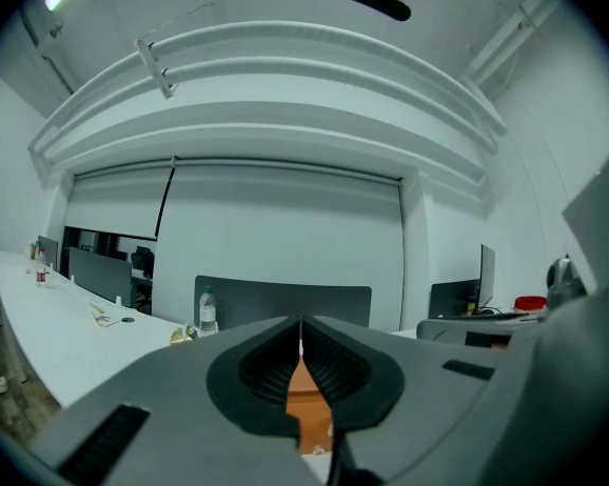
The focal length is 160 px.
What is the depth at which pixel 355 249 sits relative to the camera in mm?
1002

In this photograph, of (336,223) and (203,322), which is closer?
(203,322)

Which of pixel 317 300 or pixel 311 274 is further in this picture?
pixel 311 274

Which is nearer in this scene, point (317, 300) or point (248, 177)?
point (317, 300)

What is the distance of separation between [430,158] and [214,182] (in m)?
1.67

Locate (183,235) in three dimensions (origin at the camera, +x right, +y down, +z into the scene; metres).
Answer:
(-0.791, -0.046, 0.891)

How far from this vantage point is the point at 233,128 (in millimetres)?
807

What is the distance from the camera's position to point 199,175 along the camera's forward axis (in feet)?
3.14

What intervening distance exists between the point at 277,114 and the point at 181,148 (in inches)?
28.31

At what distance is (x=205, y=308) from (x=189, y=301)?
457 mm

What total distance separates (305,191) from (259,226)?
374 millimetres

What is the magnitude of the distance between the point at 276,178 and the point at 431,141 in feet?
3.87

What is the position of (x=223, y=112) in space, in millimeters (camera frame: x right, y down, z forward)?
(-517, -850, 777)

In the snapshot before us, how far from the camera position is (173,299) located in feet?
2.71

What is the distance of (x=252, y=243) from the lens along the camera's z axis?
93.4 cm

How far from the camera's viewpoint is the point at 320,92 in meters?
0.80

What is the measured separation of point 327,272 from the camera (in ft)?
3.15

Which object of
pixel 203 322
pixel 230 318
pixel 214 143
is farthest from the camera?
pixel 214 143

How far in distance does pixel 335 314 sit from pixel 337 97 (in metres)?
1.28

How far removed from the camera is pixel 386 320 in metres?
0.96

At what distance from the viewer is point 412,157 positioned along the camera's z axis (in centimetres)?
94.1

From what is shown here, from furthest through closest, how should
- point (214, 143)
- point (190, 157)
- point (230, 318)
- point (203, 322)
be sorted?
point (190, 157) → point (214, 143) → point (230, 318) → point (203, 322)

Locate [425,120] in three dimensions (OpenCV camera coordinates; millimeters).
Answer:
(975, -964, 899)
